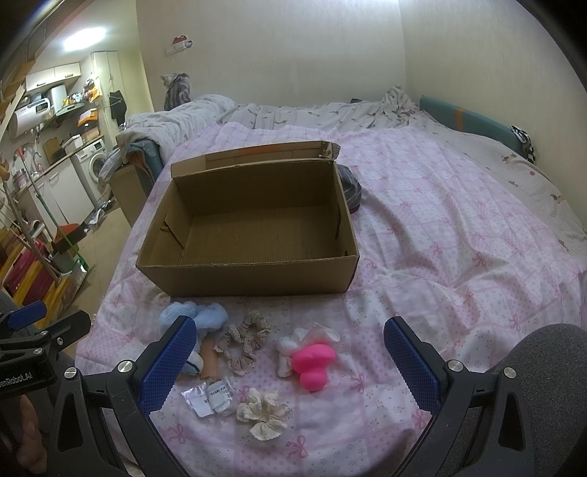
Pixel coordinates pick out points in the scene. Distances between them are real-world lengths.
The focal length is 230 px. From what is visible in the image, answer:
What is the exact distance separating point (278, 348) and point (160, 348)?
17.4 cm

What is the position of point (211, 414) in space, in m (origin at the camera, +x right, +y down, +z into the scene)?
(-0.083, 0.166, 0.181)

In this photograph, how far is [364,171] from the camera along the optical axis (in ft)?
1.78

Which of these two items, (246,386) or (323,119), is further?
(323,119)

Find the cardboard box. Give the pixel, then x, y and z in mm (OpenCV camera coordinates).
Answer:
(250, 234), at (-73, -35, 390)

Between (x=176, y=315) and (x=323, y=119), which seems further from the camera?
(x=323, y=119)

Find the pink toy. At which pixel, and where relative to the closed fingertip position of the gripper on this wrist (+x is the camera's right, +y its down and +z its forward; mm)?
(314,361), offset (21, 68, 73)

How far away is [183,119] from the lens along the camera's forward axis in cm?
72.3

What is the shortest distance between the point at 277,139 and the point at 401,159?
0.48 meters

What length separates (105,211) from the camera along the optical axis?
181.2 centimetres

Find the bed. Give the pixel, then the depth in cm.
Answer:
(440, 227), 35.4 cm

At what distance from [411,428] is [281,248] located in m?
0.31

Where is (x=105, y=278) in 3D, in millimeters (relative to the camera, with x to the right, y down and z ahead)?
(-1208, 156, 1097)

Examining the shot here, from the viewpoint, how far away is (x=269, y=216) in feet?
1.35

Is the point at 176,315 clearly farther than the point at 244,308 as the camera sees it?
No

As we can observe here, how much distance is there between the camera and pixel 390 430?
0.15 metres

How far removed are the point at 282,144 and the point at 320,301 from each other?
37.8 cm

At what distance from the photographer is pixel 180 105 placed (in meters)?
1.02

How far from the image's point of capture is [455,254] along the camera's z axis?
1.015 ft

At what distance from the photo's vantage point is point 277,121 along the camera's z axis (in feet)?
3.26
